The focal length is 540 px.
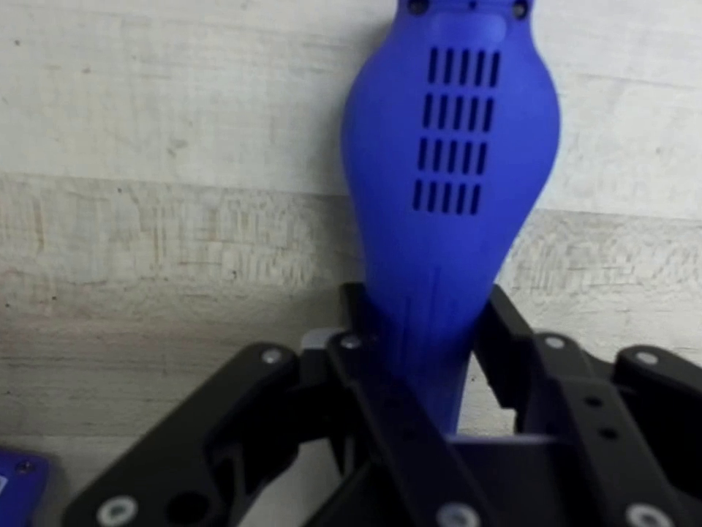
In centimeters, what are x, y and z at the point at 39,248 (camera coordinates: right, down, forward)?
(-9.7, -0.5, 16.3)

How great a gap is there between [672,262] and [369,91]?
0.444 ft

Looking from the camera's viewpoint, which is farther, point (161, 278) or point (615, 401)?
point (161, 278)

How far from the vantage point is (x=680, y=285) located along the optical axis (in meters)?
0.20

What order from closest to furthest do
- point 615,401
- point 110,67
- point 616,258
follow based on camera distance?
point 615,401 < point 110,67 < point 616,258

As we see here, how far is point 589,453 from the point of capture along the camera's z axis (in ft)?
0.28

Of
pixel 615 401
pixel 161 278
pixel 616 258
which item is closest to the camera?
pixel 615 401

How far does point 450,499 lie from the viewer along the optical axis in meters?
0.07

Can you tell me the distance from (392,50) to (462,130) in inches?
0.99

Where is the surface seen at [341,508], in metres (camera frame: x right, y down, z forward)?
(-0.002, 0.038, 0.082)

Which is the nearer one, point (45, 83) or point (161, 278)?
point (45, 83)

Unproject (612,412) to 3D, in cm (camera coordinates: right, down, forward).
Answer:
(4.6, 2.7, 9.8)

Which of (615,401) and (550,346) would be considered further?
(550,346)

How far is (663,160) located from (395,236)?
0.11 m

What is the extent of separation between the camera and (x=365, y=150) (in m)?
0.13

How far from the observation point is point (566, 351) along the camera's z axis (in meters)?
0.13

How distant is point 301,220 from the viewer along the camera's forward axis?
17.2cm

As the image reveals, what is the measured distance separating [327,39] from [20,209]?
4.15 inches

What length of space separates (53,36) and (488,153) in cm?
12.2

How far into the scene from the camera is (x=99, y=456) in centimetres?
19.0

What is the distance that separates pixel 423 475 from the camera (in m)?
0.08

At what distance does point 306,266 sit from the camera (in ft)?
0.58

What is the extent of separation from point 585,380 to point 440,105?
0.07 metres
